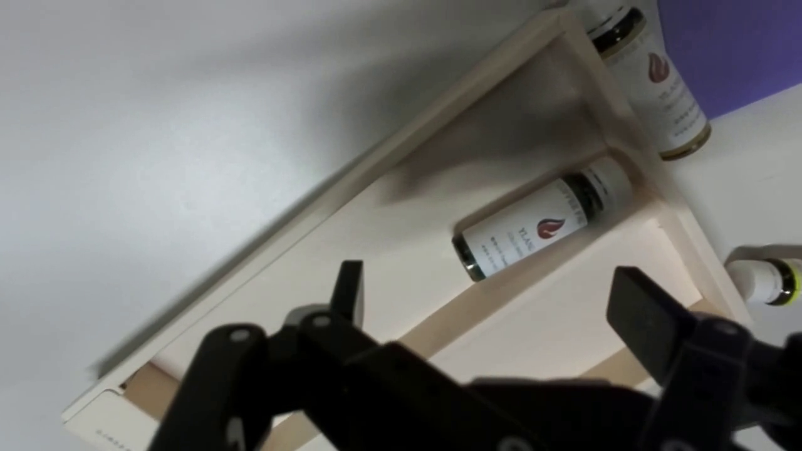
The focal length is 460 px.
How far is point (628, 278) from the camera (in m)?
0.148
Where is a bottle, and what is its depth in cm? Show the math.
Position in the image: (589, 193)
Endpoints: (460, 259), (626, 174)
Apparent span = sqrt((626 - 460)^2 + (259 - 174)^2) = 186 px
Physical span ≈ 7.8 cm
Depth = focal length * physical span / apparent span = 460 * 7.8 / 186 = 19.3 cm
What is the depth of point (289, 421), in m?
0.259
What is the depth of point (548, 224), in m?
0.196
